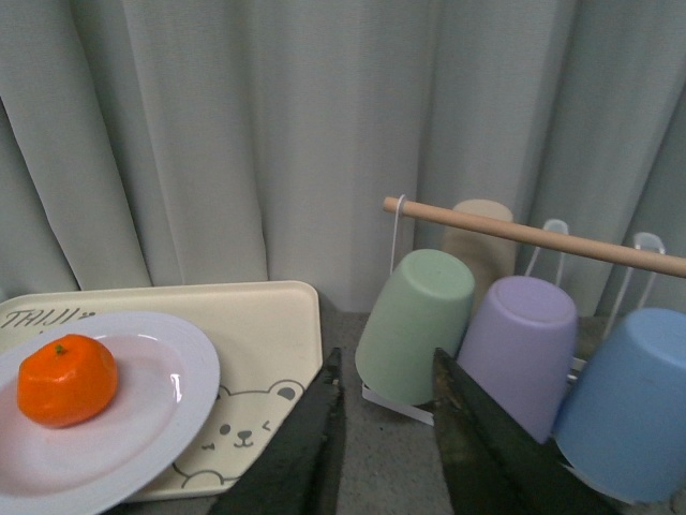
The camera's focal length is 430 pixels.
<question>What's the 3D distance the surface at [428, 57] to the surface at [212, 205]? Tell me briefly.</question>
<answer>265 mm</answer>
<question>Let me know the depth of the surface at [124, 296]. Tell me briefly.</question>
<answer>Estimated at 526 mm.</answer>
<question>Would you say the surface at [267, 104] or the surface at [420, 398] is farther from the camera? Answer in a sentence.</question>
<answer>The surface at [267, 104] is the more distant one.</answer>
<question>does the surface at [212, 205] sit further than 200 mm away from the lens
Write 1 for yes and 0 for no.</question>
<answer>1</answer>
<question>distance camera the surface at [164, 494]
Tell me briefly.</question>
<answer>Estimated at 316 mm.</answer>
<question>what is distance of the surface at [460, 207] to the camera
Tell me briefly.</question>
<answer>Somewhere near 400 mm.</answer>
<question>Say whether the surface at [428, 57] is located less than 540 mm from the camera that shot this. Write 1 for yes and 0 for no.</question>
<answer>1</answer>
